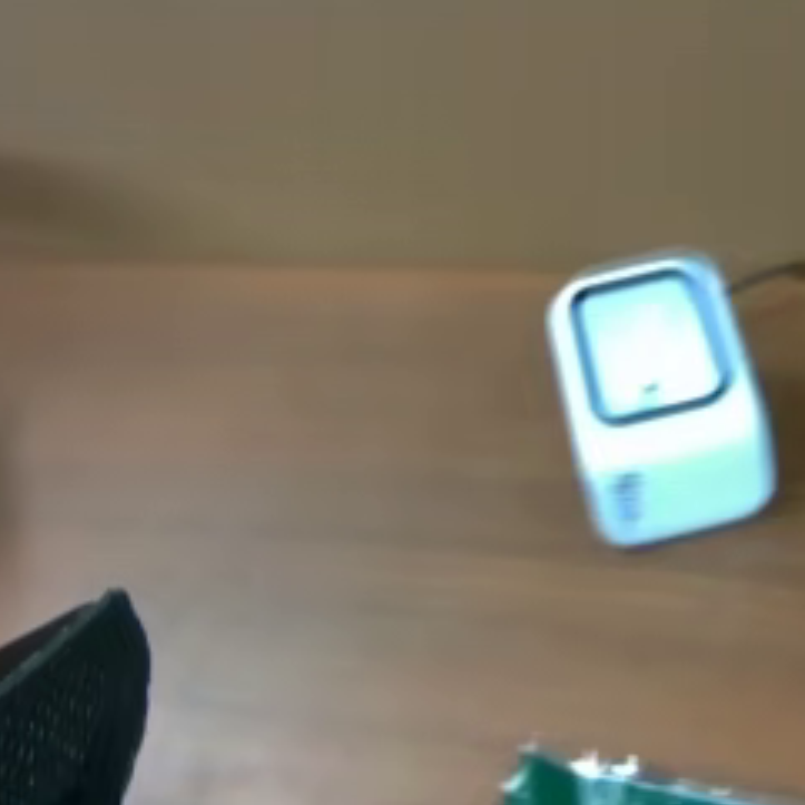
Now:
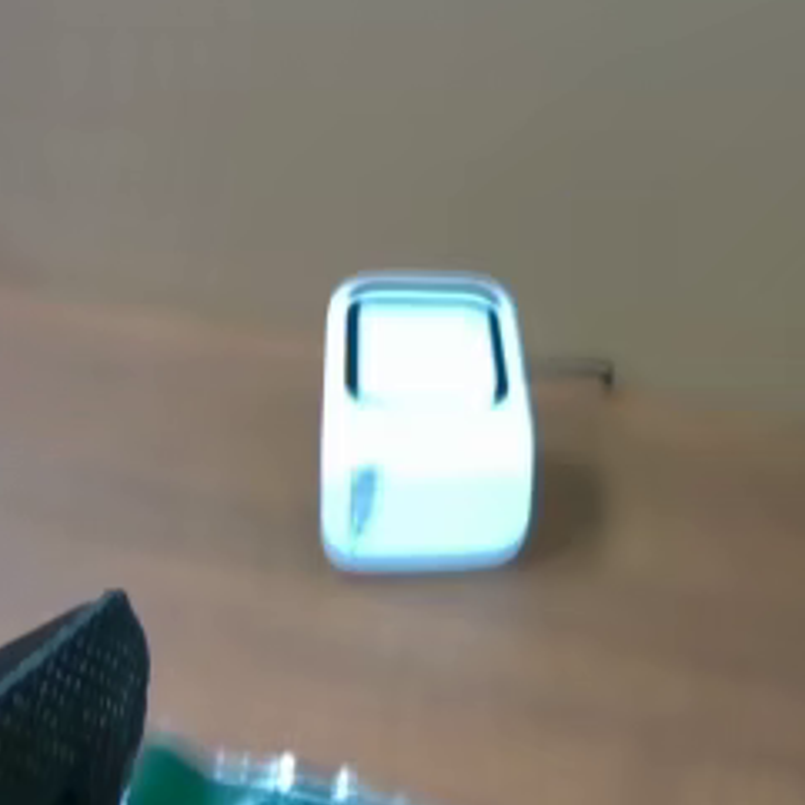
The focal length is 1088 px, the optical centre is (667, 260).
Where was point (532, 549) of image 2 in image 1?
[776, 500]
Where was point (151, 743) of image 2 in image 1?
[519, 749]
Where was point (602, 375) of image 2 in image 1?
[803, 269]
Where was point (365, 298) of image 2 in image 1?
[584, 303]
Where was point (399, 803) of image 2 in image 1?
[723, 792]
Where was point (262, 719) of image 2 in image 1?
[598, 716]
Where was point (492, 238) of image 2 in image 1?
[671, 164]
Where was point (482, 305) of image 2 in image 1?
[688, 289]
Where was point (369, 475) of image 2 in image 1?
[628, 478]
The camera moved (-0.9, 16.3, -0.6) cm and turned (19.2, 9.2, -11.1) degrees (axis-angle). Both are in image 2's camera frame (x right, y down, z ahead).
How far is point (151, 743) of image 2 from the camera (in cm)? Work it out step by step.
Same point in image 1: (519, 749)
Lens distortion: small
Without the rotation = (519, 749) rotated by (-19.2, -9.2, 11.1) degrees = (107, 1255)
Shift in y = 1255 − 743 = 512 px
Pixels from centre = 1255 − 260 = 995 px
Depth = (focal length × move down − pixels from centre × move ahead) ÷ shift = (1088 × 16.3 − 995 × (-0.6)) ÷ 512 = (17734.4 − (-597)) ÷ 512 = 18331.4 ÷ 512 = 35.8 cm
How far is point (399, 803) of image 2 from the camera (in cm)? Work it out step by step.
Same point in image 1: (723, 792)
Lens distortion: small
Without the rotation = (723, 792) rotated by (-19.2, -9.2, 11.1) degrees = (361, 1351)
Shift in y = 1351 − 803 = 548 px
Pixels from centre = 1351 − 260 = 1091 px
Depth = (focal length × move down − pixels from centre × move ahead) ÷ shift = (1088 × 16.3 − 1091 × (-0.6)) ÷ 548 = (17734.4 − (-654.6)) ÷ 548 = 18389 ÷ 548 = 33.6 cm
